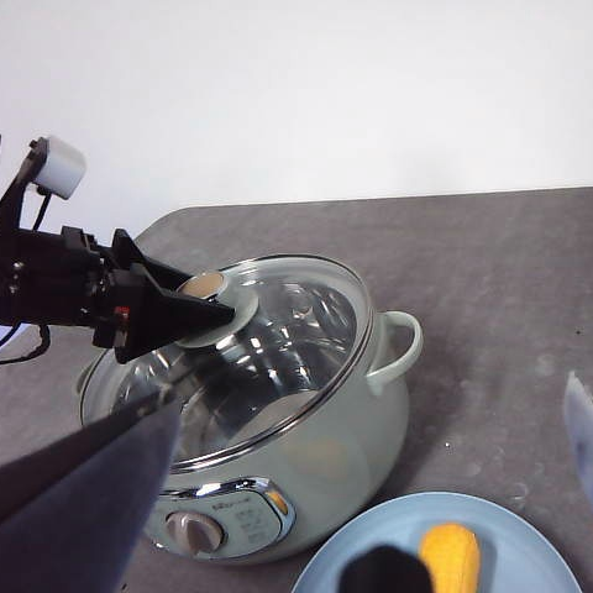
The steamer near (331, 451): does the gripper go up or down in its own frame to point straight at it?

Down

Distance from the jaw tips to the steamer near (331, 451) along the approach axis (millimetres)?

206 mm

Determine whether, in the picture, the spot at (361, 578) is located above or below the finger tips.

Below

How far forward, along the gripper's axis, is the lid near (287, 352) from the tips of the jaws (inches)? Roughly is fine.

14 in

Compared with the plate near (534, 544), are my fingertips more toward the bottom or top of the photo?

Top

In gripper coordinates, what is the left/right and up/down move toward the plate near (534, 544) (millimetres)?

Right by 107 mm, down by 223 mm

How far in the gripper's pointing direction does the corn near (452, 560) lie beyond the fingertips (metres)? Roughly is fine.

0.16 m

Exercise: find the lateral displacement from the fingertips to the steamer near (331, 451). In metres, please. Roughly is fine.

Left by 0.03 m

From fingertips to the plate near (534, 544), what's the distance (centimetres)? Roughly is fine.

30 cm

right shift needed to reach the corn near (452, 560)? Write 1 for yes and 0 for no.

1

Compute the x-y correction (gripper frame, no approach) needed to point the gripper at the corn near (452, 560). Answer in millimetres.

Right by 50 mm, down by 218 mm

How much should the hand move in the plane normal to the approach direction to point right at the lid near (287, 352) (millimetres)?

Left by 85 mm, down by 174 mm

